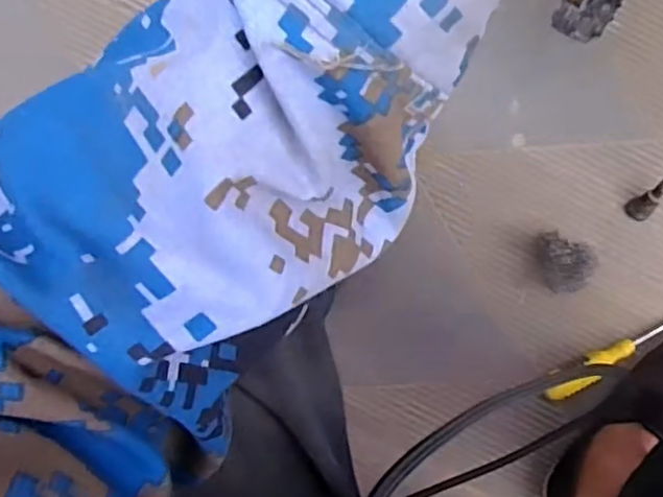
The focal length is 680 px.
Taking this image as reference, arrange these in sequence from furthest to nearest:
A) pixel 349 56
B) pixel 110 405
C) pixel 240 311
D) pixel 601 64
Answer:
1. pixel 601 64
2. pixel 110 405
3. pixel 240 311
4. pixel 349 56

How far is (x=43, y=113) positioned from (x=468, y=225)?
0.58 m

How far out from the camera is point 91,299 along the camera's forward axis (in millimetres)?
180

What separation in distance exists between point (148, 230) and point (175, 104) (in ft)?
0.13

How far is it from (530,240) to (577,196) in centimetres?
7.4

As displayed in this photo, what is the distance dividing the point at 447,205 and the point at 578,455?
297 millimetres

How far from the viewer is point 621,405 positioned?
707 mm

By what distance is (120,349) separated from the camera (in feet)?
0.59

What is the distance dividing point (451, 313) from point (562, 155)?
216mm

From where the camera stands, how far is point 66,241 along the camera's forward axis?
187mm

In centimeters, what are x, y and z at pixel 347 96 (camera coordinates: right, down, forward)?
(0.4, -3.8, 17.1)

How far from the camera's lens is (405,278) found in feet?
2.41

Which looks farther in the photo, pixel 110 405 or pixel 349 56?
pixel 110 405

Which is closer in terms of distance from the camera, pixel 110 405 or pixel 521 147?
pixel 110 405

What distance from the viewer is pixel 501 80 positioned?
2.391 ft

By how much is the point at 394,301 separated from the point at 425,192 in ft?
0.40

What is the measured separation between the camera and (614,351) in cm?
73.1

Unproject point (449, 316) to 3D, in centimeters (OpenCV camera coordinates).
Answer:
(13.1, 7.6, 74.8)

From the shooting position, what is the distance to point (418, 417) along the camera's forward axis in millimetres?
755

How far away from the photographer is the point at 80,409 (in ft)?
0.64

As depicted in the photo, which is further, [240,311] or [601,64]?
[601,64]

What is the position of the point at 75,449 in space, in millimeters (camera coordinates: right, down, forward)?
(-71, 56, 194)

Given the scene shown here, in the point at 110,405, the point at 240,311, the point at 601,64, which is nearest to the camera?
the point at 240,311
